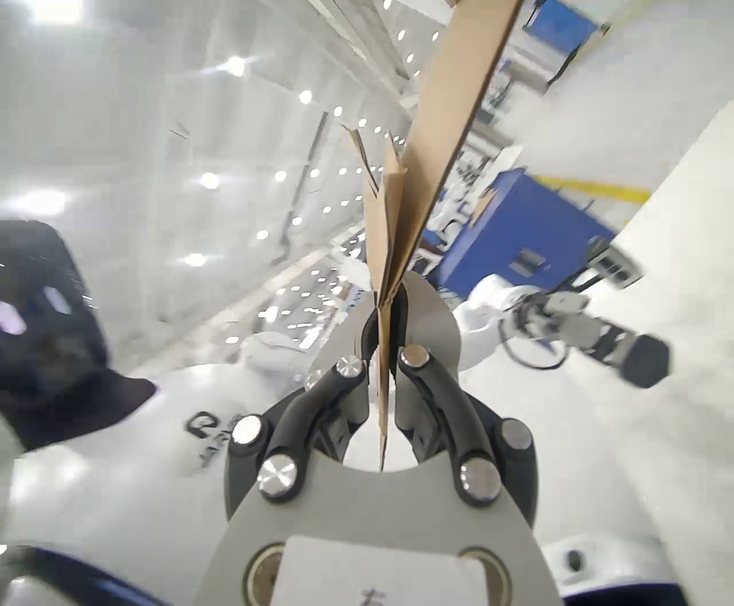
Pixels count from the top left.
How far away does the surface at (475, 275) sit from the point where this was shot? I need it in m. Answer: 1.342 meters
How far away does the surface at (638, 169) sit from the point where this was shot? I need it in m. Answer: 1.773 meters
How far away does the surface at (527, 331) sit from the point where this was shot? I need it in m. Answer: 0.383 meters
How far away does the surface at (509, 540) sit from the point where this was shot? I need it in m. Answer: 0.049 meters
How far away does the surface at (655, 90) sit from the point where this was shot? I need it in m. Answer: 2.009 meters
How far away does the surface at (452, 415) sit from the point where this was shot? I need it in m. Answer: 0.070 meters
